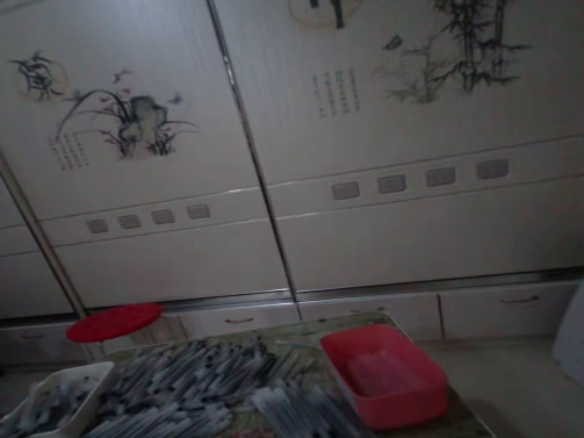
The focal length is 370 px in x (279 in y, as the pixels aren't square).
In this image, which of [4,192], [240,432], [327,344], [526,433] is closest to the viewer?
[240,432]

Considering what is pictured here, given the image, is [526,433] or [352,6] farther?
[352,6]

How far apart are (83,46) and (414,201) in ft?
4.242

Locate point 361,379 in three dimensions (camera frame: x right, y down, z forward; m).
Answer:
(0.112, 0.346, 0.563)

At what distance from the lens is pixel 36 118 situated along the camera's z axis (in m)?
1.433

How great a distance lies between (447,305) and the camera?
1345 millimetres

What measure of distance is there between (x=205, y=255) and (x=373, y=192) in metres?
0.725

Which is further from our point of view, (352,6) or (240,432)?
(352,6)

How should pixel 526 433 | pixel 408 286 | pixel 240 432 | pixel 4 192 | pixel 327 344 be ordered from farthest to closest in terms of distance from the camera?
pixel 4 192, pixel 408 286, pixel 526 433, pixel 327 344, pixel 240 432

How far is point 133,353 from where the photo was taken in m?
0.792

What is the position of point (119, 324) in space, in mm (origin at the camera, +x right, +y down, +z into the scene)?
(-598, 485, 1207)

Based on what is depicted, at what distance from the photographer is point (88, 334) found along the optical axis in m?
1.164

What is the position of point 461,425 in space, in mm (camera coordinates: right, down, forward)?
(215, 348, 432)

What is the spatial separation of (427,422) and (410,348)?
0.463 feet

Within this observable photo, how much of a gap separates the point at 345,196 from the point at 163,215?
72.6cm

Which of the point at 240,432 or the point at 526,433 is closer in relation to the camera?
the point at 240,432

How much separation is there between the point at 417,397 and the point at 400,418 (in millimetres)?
41

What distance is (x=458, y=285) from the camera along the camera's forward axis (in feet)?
4.384

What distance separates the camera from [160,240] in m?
1.522

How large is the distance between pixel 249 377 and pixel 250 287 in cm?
87.3

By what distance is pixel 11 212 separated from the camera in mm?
1613

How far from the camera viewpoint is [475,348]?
4.274 feet

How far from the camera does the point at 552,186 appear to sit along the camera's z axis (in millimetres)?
1203
